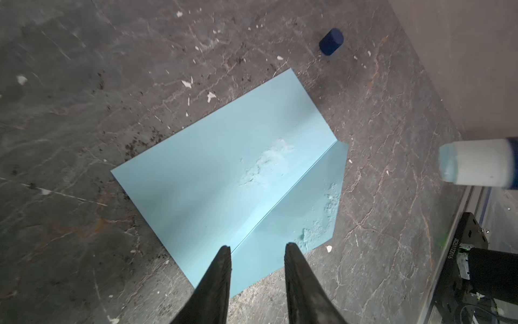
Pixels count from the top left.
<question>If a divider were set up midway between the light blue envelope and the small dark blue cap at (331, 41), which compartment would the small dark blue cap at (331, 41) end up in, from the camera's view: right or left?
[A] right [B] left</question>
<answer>[A] right</answer>
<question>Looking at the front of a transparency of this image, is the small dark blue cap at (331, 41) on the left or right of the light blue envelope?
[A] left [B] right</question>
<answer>[B] right</answer>
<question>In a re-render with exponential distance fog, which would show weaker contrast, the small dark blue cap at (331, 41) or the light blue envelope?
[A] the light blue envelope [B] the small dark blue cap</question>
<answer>[B] the small dark blue cap</answer>
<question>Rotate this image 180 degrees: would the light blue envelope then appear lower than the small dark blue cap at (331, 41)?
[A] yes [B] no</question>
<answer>[B] no</answer>
